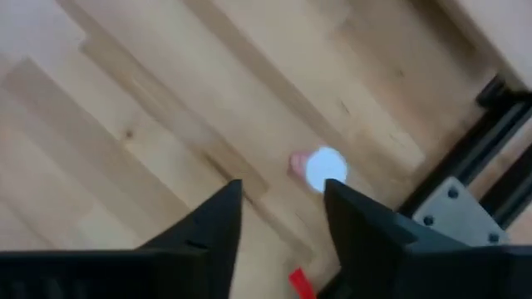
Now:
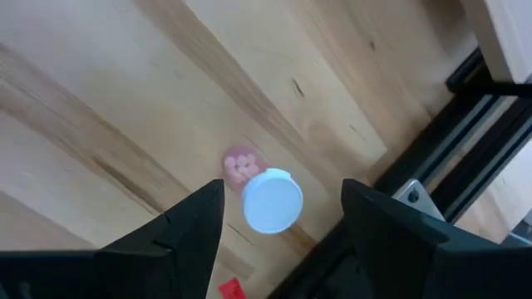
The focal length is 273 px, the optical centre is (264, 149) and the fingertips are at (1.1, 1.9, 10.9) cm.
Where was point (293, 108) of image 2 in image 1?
[341, 122]
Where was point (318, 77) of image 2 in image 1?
[360, 99]
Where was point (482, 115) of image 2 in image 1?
[516, 121]
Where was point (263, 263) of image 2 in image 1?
[320, 247]
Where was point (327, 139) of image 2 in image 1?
[370, 144]
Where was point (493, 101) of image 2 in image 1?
[526, 108]
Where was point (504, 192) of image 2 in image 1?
out of view
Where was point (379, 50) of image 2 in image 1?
[407, 76]
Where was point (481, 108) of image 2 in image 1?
[514, 115]
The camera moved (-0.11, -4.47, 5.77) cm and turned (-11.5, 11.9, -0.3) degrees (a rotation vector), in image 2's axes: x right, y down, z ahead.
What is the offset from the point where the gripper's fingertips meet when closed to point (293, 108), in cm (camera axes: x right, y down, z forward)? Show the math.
In image 1: (341, 122)
Lens distortion: small
With the camera's turn undone = (341, 122) rotated by (11.5, -11.9, 0.3) degrees = (284, 67)
Parallax in y = 67 - 108 = -41 px
Pixels from centre = 67 - 149 = -82 px
Depth = (focal length * move down - pixels from centre * move ahead) / parallax = (273 * (-4.47) - (-82) * 5.77) / (-41) = (-1220.31 - (-473.14)) / (-41) = -747.17 / (-41) = 18.2 cm
Right of the camera = (x - centre x) * depth / focal length = (293 - 264) * 18.2 / 273 = 1.9 cm
Down from the camera = (y - centre y) * depth / focal length = (108 - 149) * 18.2 / 273 = -2.7 cm
Offset = (right, down, depth) - fingertips = (1.9, -2.7, 18.2) - (1.1, 1.9, 10.9) = (0.8, -4.6, 7.3) cm
Is that point where the fingertips would close? no
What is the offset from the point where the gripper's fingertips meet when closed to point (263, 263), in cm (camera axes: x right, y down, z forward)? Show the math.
In image 1: (320, 247)
Lens distortion: small
With the camera's turn undone = (320, 247) rotated by (11.5, -11.9, 0.3) degrees = (261, 187)
Parallax in y = 187 - 263 = -76 px
Pixels from centre = 187 - 149 = 38 px
Depth = (focal length * move down - pixels from centre * move ahead) / parallax = (273 * (-4.47) - 38 * 5.77) / (-76) = (-1220.31 - 219.26) / (-76) = -1439.57 / (-76) = 18.9 cm
Right of the camera = (x - centre x) * depth / focal length = (263 - 264) * 18.9 / 273 = -0.1 cm
Down from the camera = (y - centre y) * depth / focal length = (263 - 149) * 18.9 / 273 = 7.9 cm
Offset = (right, down, depth) - fingertips = (-0.1, 7.9, 18.9) - (1.1, 1.9, 10.9) = (-1.2, 6.0, 8.0) cm
Is that point where the fingertips would close? no
